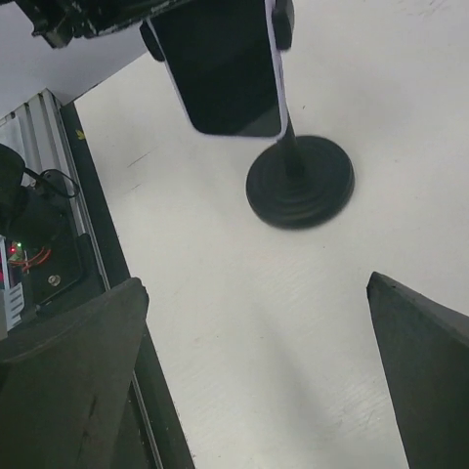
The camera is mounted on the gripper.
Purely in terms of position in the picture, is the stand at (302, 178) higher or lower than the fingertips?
higher
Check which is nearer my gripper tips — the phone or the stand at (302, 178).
phone
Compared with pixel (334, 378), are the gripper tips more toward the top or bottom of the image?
top
